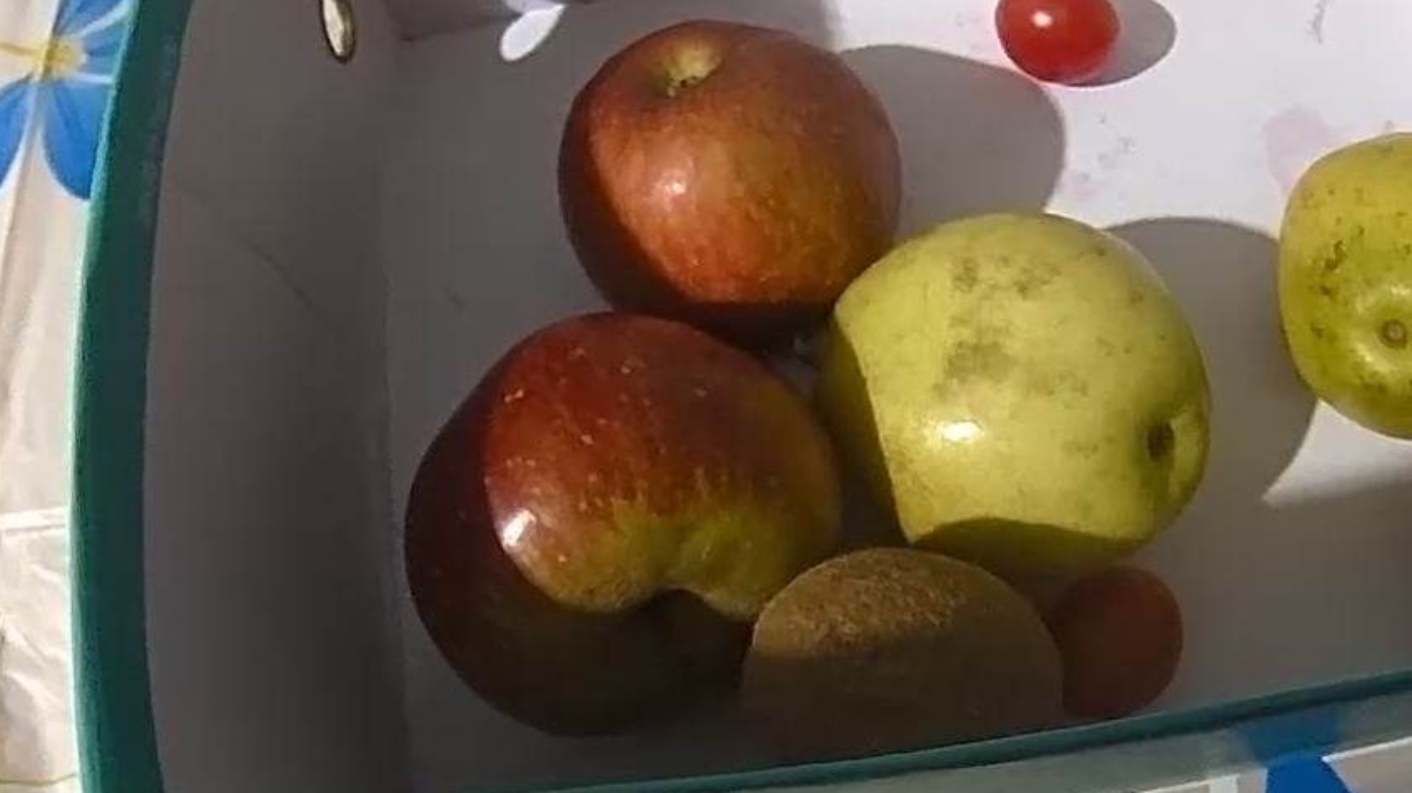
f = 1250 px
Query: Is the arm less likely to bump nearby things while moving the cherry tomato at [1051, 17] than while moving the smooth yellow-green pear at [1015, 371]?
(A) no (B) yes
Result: (B) yes
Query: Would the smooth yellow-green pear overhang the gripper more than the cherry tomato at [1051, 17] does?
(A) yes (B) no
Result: (A) yes
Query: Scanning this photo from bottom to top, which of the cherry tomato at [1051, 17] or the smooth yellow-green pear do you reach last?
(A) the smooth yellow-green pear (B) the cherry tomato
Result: (B) the cherry tomato
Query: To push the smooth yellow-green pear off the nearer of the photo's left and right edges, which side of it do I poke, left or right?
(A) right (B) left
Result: (B) left
